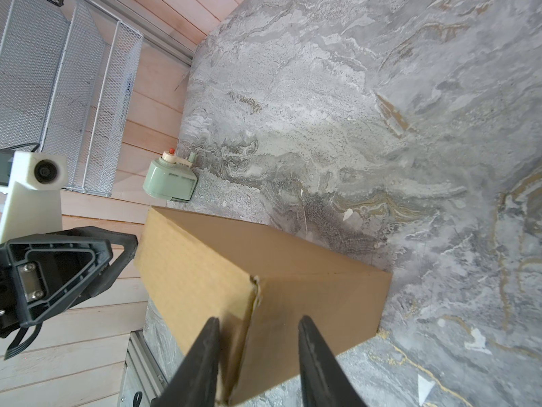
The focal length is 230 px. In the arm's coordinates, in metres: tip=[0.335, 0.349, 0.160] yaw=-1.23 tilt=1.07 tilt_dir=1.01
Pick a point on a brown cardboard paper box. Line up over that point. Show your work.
Brown cardboard paper box: pixel (232, 270)
Where the gripper would land: (255, 329)
Error right in the image ≈ -0.005 m
Error up in the image ≈ 0.022 m
Image right, in the arm's axes = (cos(yaw), sin(yaw)) = (cos(-1.23), sin(-1.23)) = (0.334, -0.942)
Image up, in the arm's axes = (-sin(yaw), cos(yaw)) = (0.942, 0.334)
Move = error right · image right + error up · image up = -0.005 · (0.334, -0.942) + 0.022 · (0.942, 0.334) = (0.019, 0.012) m
Goal = tip + move = (0.335, 0.349) + (0.019, 0.012) = (0.354, 0.361) m
Length of the move = √(0.019² + 0.012²) = 0.022 m
Already lined up (within 0.02 m)? 0.022 ≥ 0.02, so no
